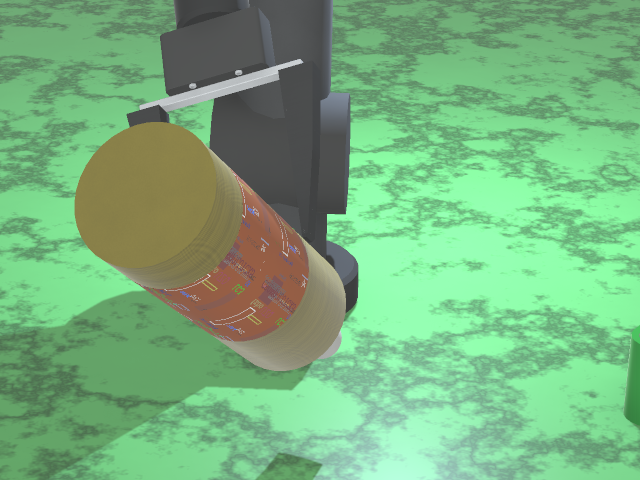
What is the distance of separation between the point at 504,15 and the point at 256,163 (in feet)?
3.542

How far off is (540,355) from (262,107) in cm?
30.4

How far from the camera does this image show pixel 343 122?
128.3cm

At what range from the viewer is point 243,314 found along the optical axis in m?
0.972

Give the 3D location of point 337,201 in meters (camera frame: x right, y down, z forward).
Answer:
(0.014, -0.032, 1.299)

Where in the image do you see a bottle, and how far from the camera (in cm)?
(209,246), 88.8 cm

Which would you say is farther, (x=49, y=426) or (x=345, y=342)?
(x=345, y=342)

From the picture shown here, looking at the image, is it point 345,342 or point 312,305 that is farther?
point 345,342

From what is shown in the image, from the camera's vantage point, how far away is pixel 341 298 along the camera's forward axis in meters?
1.076

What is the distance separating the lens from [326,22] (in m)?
1.291

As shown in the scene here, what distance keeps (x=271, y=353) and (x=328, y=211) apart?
0.290 metres

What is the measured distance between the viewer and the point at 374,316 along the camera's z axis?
1.353m

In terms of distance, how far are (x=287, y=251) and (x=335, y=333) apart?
114 millimetres

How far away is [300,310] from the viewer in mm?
1016

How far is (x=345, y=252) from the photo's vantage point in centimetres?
139.1

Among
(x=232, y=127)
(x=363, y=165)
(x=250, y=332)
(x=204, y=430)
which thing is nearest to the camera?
(x=250, y=332)

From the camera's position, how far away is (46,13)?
7.398 feet

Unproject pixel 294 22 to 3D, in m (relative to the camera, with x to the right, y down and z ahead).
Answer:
(-0.021, -0.175, 1.272)
